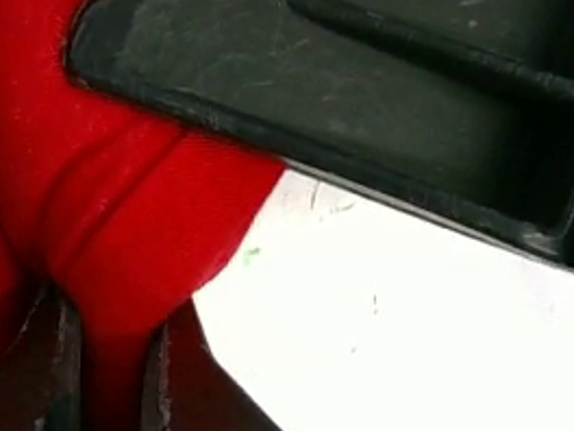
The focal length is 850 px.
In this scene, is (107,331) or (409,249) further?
(409,249)

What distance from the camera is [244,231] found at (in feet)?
0.453

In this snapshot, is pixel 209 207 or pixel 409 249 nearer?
pixel 209 207

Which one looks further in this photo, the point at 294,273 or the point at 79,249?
the point at 294,273

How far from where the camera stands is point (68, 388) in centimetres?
9.6

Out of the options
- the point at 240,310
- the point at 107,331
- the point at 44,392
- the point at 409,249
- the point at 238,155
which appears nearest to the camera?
the point at 44,392

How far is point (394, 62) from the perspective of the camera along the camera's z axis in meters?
0.134

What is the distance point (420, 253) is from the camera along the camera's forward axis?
0.287 m

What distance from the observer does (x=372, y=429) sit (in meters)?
0.273

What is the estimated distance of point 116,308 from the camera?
0.123 m

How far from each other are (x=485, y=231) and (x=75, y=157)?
6.1cm

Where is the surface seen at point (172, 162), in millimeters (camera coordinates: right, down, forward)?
(-18, -8, 131)

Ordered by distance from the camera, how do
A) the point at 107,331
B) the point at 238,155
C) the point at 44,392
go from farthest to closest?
the point at 238,155 > the point at 107,331 > the point at 44,392

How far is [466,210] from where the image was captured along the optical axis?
12.7cm

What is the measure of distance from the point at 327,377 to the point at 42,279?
12.6 centimetres

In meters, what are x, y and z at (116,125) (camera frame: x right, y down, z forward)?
(-0.026, -0.014, 0.129)

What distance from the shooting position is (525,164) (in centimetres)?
13.8

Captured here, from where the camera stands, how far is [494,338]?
1.164ft

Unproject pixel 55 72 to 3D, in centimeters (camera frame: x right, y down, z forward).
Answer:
(-3.5, -2.2, 12.6)

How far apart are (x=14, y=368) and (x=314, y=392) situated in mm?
151

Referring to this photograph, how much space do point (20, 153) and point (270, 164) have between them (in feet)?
0.133

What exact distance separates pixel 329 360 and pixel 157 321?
0.132 m

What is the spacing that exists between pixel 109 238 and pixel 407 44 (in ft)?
0.175
